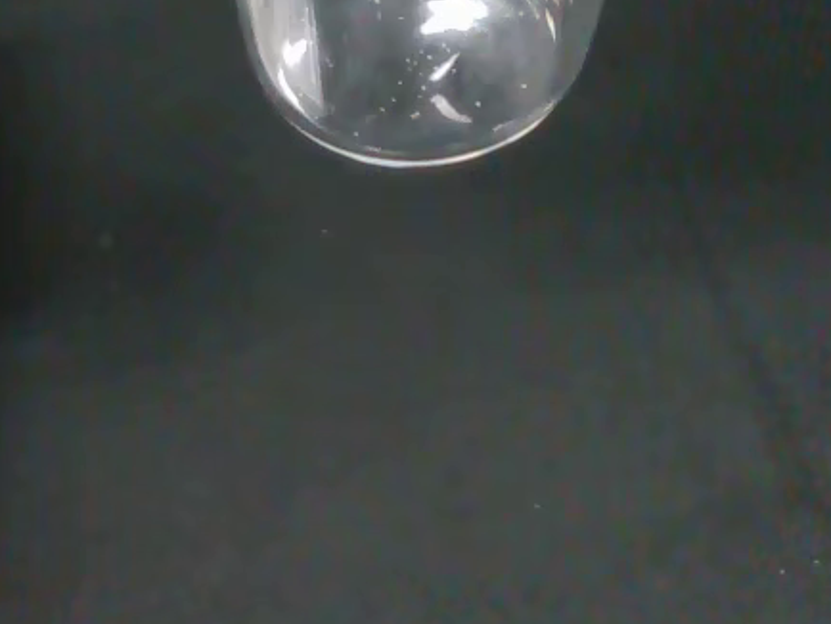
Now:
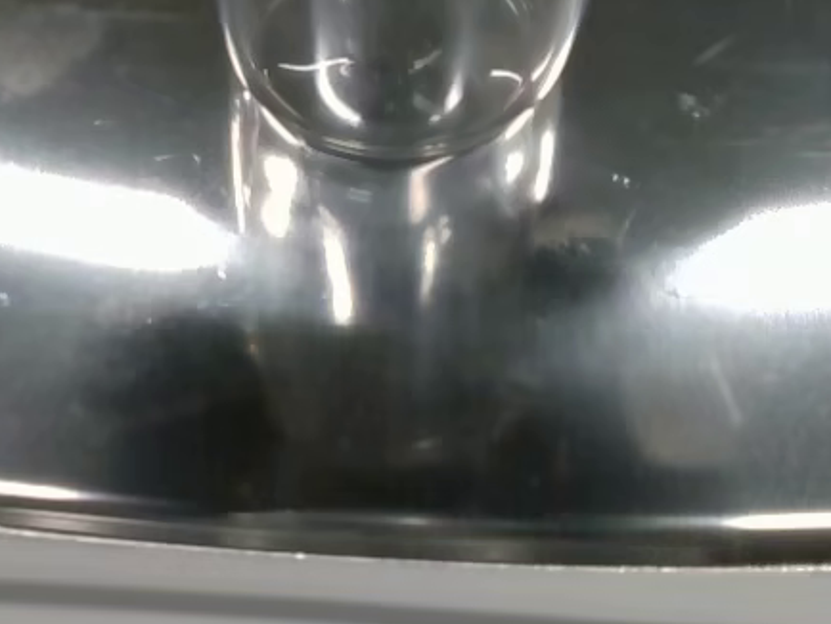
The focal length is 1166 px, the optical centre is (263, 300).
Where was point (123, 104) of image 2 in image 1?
out of view
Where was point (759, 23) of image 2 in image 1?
out of view
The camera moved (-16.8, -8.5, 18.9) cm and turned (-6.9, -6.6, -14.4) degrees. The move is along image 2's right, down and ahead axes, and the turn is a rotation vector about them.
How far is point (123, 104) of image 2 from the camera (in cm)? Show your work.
Match in image 1: out of view, so can't triangulate
Estimated depth ≈ 16.9 cm
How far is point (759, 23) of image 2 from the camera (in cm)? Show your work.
Match in image 1: out of view, so can't triangulate
Estimated depth ≈ 16.8 cm
